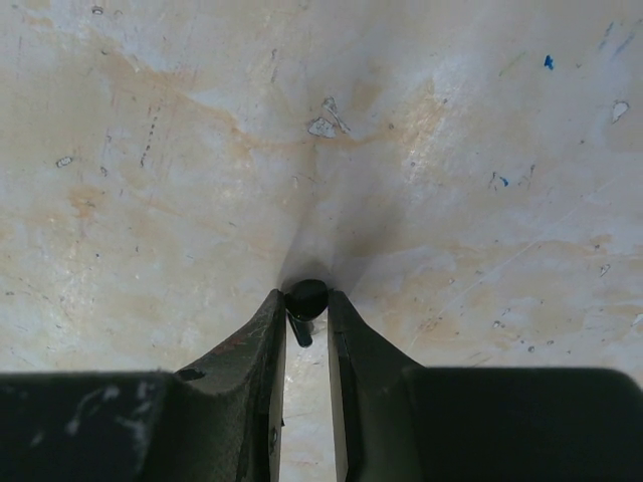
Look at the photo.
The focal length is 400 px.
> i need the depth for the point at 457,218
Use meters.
Estimated at 0.130 m.
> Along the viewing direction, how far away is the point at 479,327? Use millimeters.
155 mm or so.
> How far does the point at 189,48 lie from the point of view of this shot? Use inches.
4.3 in, roughly.
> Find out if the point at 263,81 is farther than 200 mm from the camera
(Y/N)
N
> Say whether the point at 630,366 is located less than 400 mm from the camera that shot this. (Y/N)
Y
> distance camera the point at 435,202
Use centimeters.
It's 12.8 cm away.
